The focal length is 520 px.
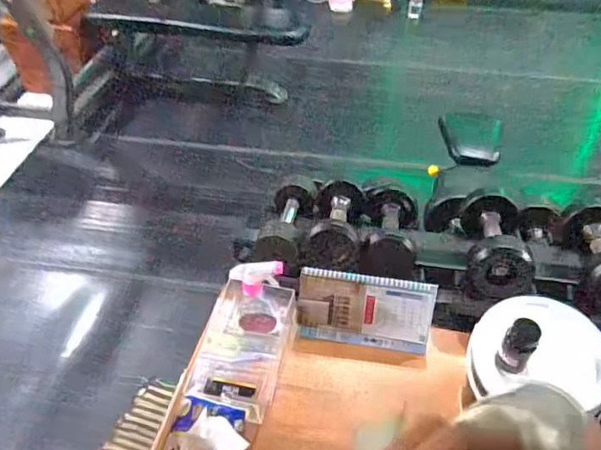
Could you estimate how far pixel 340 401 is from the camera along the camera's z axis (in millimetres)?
965

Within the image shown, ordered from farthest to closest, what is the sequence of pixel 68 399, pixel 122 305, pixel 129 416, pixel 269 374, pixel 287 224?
pixel 122 305 > pixel 68 399 > pixel 129 416 > pixel 287 224 > pixel 269 374

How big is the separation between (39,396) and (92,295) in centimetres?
47.7

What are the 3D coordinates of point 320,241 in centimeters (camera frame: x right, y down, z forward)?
(4.0, 3.2, 100.7)

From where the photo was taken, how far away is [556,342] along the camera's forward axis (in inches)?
29.35

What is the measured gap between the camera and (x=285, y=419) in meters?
0.939

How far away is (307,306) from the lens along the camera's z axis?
97.3 cm

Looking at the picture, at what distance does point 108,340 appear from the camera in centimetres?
219.9

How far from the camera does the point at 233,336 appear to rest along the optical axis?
101.2 centimetres

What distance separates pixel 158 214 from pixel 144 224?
3.20 inches

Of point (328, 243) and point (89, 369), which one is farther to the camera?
point (89, 369)

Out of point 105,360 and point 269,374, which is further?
point 105,360

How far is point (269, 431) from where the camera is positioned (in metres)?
0.930

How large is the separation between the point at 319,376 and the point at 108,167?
7.198 feet

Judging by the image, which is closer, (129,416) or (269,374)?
(269,374)

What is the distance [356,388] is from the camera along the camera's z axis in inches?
38.30

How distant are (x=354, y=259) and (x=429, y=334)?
20.7 centimetres

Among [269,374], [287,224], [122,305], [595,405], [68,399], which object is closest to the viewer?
[595,405]

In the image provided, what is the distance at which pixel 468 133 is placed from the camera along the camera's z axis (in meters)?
2.316

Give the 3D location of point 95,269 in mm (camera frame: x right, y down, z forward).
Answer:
(-916, 202, 2389)

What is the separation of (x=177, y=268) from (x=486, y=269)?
1646 millimetres

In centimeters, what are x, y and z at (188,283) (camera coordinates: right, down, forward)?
(-49.0, 25.8, 231.8)

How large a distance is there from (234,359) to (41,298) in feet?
5.486
